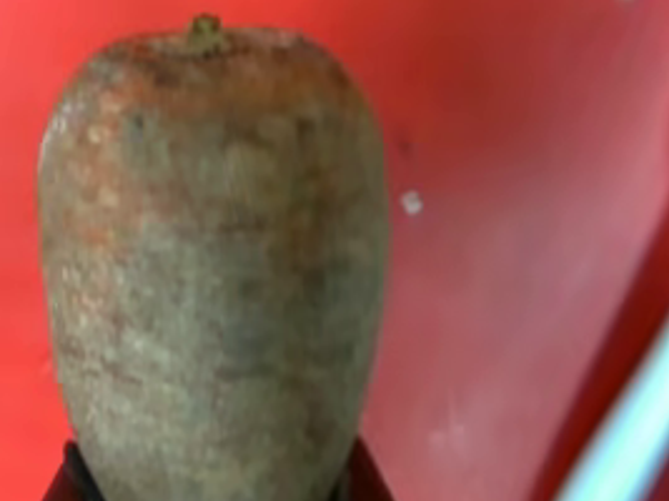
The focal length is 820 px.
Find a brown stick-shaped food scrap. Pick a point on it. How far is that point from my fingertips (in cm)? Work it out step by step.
Where the fingertips would meet: pixel (216, 484), depth ~ 9.5 cm
Brown stick-shaped food scrap: pixel (211, 284), depth ~ 6.5 cm
Forward = object depth - fingertip depth = 6.5 - 9.5 = -3.0 cm
Right of the fingertips ~ 0.0 cm
Down from the fingertips ~ -2.7 cm
Distance = sqrt(forward**2 + right**2 + down**2) = sqrt((-3.0)**2 + 0.0**2 + (-2.7)**2) = 4.0 cm
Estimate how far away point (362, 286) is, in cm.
7.4
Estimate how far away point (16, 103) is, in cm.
16.4
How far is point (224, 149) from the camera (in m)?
0.07
